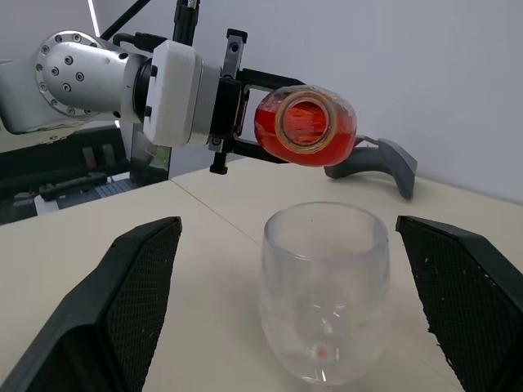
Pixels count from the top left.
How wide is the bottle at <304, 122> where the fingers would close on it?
6.2 cm
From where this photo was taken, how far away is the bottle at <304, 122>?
18.8 cm
